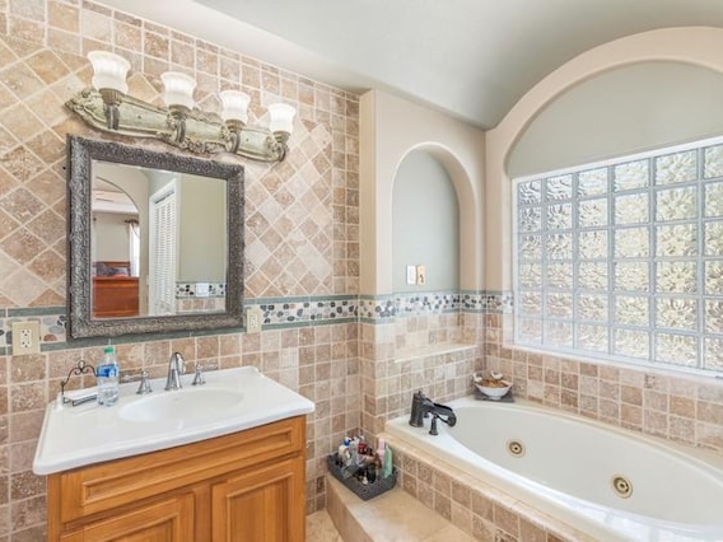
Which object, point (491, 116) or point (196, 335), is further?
point (491, 116)

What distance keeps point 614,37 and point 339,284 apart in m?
2.06

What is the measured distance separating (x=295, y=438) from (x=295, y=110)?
161cm

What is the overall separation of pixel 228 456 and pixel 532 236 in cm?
239

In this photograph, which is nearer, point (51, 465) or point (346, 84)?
point (51, 465)

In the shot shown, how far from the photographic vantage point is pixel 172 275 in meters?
1.68

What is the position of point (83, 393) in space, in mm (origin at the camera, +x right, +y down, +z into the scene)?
(-1036, 457, 1379)

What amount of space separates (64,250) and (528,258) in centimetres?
269

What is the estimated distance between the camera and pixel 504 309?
2762mm

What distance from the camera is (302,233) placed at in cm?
206

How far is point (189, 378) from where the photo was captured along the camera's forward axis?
5.45 feet

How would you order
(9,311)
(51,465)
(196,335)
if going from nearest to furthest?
1. (51,465)
2. (9,311)
3. (196,335)

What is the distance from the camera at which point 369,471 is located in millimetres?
2034

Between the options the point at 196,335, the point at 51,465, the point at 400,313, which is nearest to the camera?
the point at 51,465

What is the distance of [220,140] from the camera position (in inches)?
69.4

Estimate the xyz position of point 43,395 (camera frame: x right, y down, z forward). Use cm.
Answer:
(-118, 46, 137)

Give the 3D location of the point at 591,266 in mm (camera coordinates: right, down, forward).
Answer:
(1444, -28, 2446)

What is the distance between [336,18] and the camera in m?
1.73

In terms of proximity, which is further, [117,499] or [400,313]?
[400,313]

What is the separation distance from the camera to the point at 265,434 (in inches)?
52.2

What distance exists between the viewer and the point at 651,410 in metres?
2.08

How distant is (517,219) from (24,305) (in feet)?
9.23

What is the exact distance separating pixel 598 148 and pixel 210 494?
2.63 metres
